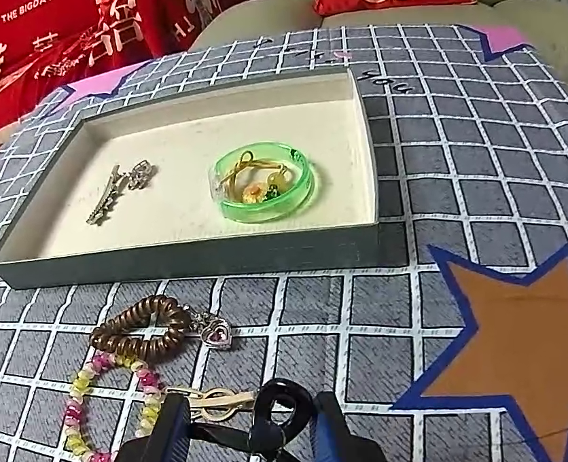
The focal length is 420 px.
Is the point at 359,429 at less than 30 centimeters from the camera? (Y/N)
Y

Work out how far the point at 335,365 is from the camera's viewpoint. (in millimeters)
203 millimeters

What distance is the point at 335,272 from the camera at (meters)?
0.248 meters

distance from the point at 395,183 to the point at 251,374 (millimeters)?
169 millimeters

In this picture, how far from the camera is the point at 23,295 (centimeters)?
28.7 centimeters

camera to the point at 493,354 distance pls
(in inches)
7.5 inches

